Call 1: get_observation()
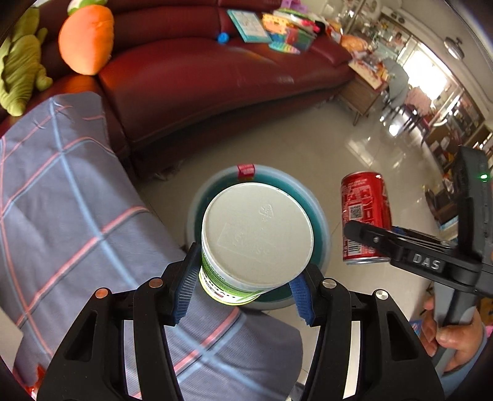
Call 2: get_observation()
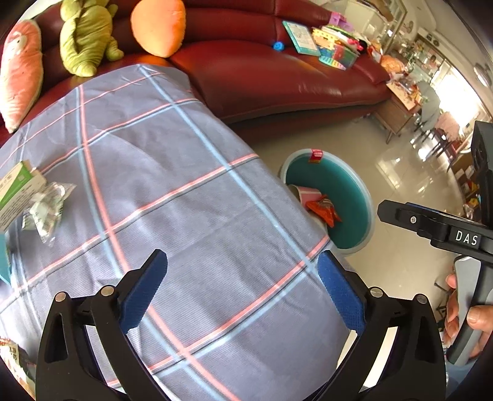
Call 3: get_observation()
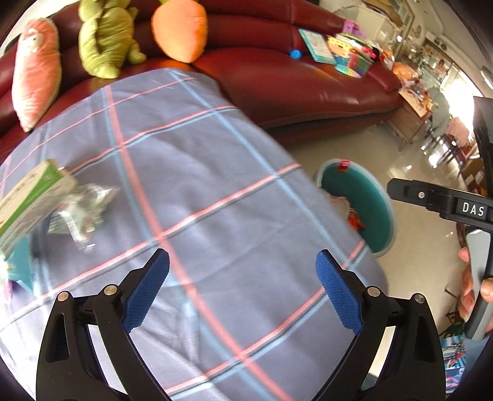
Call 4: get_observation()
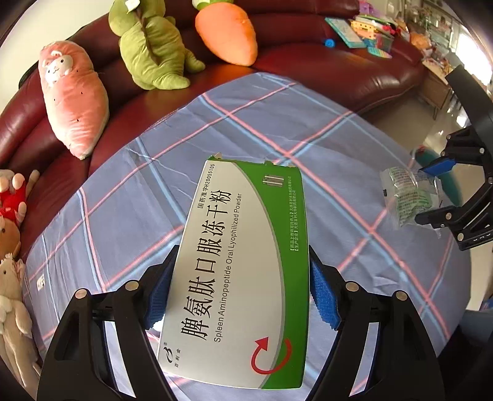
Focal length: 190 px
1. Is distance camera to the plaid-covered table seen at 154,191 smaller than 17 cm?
nope
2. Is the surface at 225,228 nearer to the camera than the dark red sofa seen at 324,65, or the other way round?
surface at 225,228
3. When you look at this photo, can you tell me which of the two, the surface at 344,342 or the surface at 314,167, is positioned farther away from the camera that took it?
surface at 314,167
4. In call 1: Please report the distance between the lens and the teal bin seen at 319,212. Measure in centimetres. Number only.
31.2
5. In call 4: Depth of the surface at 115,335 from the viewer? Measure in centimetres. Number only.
16.5
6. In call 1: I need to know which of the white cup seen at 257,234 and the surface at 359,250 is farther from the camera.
surface at 359,250
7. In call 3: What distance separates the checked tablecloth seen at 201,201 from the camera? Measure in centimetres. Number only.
21.3
